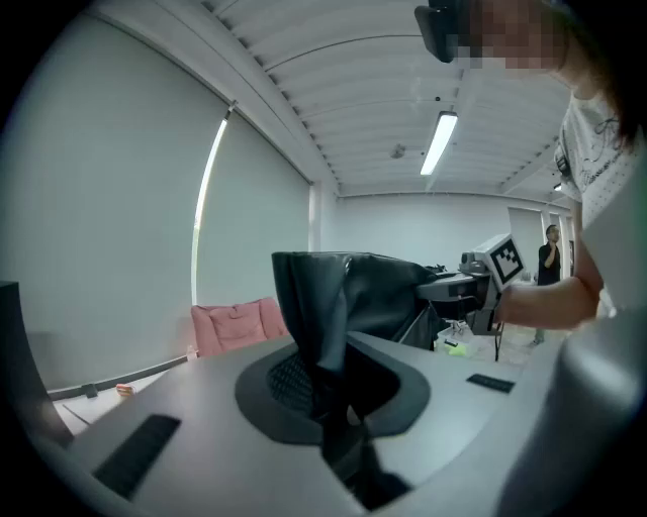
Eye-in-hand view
Measured in 3D, the distance from the spot at pixel [455, 255] to the spot at pixel [456, 229] is 0.49 m.
The depth of the spot at pixel [340, 144] is 1.92 m.
Between the spot at pixel [263, 310] and the spot at pixel [311, 122], the one that lies farther from the camera is the spot at pixel [311, 122].
Comparing the spot at pixel [455, 255] with the spot at pixel [280, 200], the object at greater depth is the spot at pixel [455, 255].
In this image, the depth of the spot at pixel [456, 229] is roughly 2.28 m.
